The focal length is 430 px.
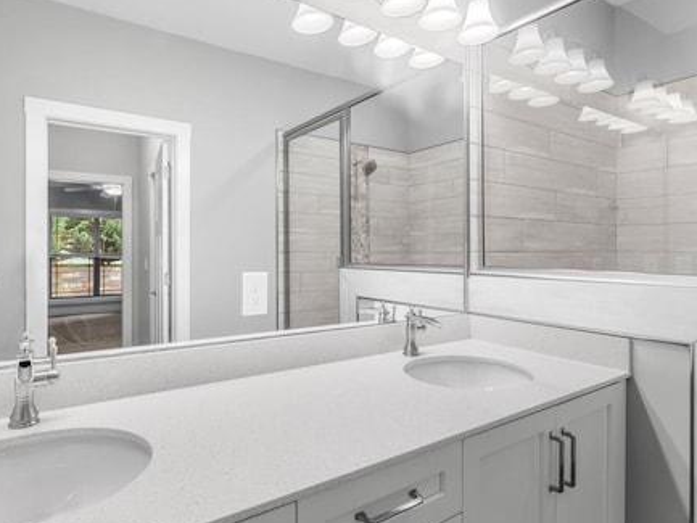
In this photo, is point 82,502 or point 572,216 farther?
point 572,216

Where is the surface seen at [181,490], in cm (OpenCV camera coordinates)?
(-26, 36, 64)

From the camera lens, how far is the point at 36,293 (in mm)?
935

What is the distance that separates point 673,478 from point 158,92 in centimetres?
185

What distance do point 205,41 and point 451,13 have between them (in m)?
0.97

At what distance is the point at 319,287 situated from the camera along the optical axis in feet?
4.94

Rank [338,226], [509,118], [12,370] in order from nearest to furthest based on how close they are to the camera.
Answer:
[12,370] → [338,226] → [509,118]

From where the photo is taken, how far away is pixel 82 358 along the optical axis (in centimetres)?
97

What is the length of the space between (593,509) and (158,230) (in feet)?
4.79

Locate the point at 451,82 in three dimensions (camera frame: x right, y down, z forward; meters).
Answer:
(0.42, -0.76, 1.89)

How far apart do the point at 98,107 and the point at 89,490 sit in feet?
2.93

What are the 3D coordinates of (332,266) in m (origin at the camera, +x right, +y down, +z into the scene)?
(-0.07, 0.02, 1.55)

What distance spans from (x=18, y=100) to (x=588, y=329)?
1.81 metres

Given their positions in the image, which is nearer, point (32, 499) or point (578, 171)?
point (32, 499)

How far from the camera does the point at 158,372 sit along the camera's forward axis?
108 centimetres

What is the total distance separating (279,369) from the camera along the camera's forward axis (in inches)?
52.2

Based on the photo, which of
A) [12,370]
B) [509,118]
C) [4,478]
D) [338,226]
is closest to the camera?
[4,478]

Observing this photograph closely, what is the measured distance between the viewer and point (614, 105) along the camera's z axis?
2.38 meters

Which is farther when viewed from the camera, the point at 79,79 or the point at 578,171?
the point at 578,171

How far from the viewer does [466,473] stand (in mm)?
958

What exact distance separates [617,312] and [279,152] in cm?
120

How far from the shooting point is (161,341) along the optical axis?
1109mm

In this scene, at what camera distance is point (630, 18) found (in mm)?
2385
